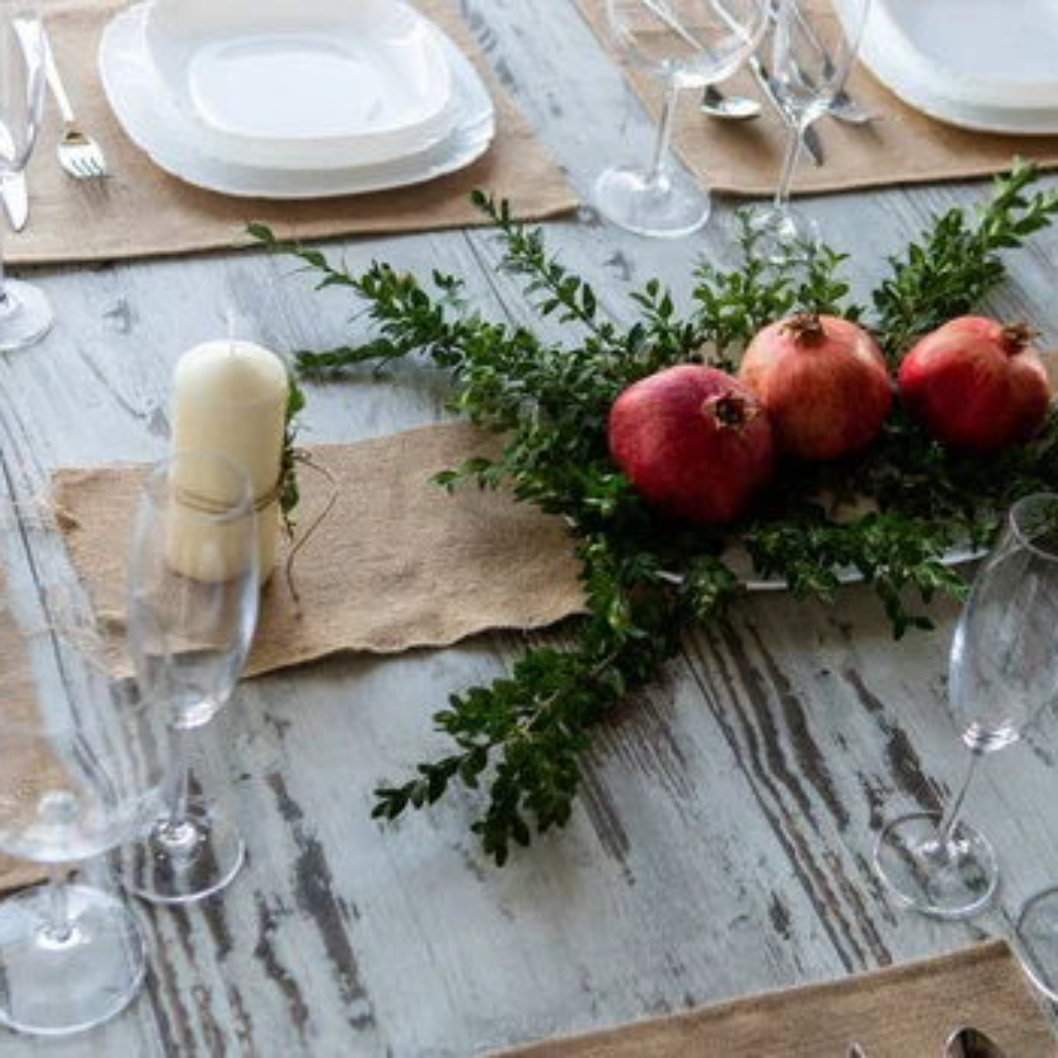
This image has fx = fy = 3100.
> Please tell me how long the white pillar candle at x=231, y=430 is.
(1) 12 centimetres
(2) 8 centimetres
1
> gripper aperture needed for the white pillar candle at x=231, y=430?
(1) 8 centimetres
(2) 4 centimetres
(3) 3 centimetres
(4) 6 centimetres
4
> Any idea how far the wine glass at x=188, y=657 is from the white pillar candle at x=231, y=430?
(1) 6 centimetres
(2) 8 centimetres
(3) 12 centimetres
(4) 17 centimetres
4
